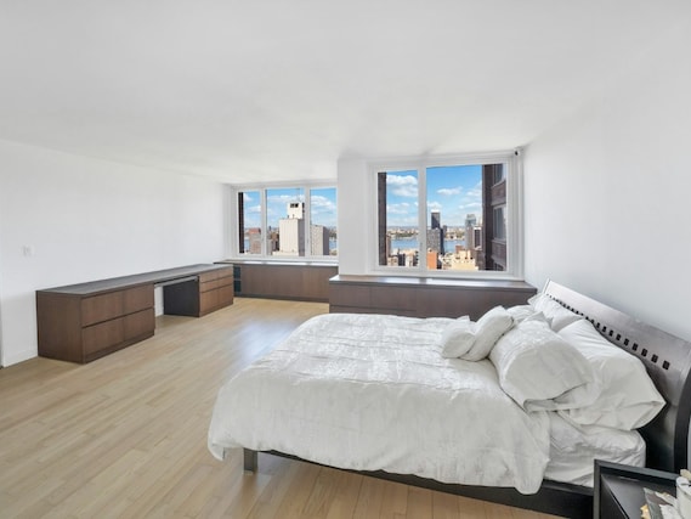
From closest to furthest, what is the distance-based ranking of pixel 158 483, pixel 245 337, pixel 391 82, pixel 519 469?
pixel 519 469
pixel 158 483
pixel 391 82
pixel 245 337

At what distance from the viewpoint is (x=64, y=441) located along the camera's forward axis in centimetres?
230

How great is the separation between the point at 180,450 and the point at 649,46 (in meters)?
3.80

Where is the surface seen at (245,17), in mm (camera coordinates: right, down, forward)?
(-488, -1178, 1634)

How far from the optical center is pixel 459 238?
5.09 meters

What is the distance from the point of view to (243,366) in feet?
12.1

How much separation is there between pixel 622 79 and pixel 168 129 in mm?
3755

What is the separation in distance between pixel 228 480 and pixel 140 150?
3.94m

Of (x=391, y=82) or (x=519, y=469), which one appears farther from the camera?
(x=391, y=82)

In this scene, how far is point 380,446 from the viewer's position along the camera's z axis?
5.65ft

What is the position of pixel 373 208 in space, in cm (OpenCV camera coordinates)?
(42, -79, 528)

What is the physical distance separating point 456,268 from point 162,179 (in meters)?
5.14

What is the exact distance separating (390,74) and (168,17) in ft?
4.42

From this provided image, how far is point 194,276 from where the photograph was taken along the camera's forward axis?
18.3 feet

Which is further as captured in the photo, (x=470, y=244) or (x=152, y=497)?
(x=470, y=244)

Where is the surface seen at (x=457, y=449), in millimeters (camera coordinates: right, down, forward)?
(538, 918, 1674)

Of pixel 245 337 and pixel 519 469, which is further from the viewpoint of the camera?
pixel 245 337

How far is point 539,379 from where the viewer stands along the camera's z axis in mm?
1762

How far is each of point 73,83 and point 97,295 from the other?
2.49 m

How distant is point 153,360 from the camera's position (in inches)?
149

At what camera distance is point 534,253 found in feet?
13.8

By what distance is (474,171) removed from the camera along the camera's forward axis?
5001mm

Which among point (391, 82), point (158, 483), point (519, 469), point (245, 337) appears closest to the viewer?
point (519, 469)
